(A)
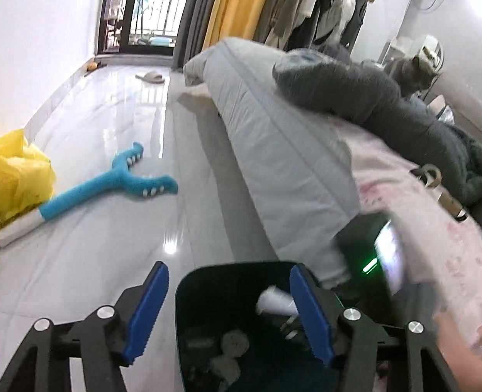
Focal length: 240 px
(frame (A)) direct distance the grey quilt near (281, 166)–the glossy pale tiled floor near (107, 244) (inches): 19.2
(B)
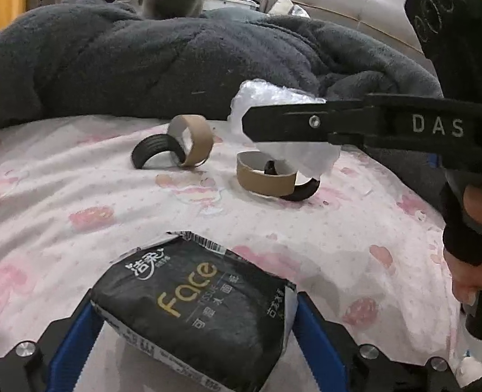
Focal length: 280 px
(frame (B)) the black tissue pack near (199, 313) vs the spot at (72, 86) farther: spot at (72, 86)
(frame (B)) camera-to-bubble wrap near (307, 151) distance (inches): 5.4
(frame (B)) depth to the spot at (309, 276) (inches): 6.6
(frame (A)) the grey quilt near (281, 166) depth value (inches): 18.5
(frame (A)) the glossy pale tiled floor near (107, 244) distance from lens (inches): 22.1
